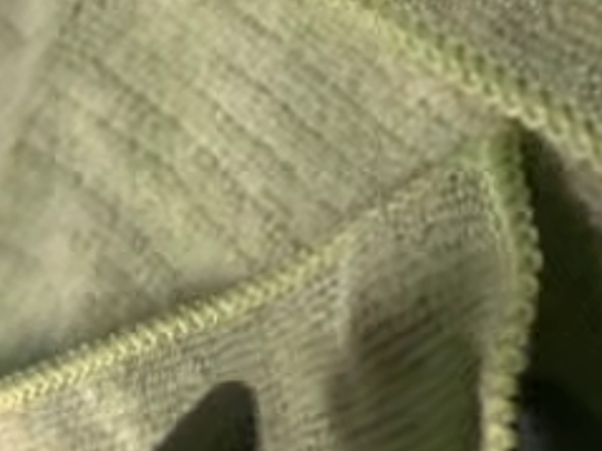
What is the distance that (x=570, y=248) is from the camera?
3.74 inches

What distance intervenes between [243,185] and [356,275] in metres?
0.025

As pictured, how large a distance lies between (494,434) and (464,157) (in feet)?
0.111

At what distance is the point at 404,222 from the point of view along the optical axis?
10.8cm

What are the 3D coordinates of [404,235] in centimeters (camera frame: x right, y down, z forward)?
(1.4, 0.1, 10.8)

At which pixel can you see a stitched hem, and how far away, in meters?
(520, 273), 0.098 meters

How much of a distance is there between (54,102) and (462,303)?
0.091 m

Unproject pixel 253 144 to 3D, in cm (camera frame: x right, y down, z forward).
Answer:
(-0.7, -1.2, 12.5)

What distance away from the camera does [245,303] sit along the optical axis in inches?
5.04

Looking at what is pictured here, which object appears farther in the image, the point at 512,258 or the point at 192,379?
the point at 192,379

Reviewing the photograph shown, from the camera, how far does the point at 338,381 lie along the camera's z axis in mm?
116

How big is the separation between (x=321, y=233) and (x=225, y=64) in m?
0.032

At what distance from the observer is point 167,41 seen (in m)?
0.136

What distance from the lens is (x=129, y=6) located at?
0.141 metres

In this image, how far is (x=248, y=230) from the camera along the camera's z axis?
0.417ft

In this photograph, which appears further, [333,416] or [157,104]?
[157,104]

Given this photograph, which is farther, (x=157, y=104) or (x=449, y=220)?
(x=157, y=104)

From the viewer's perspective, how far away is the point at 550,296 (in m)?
0.097
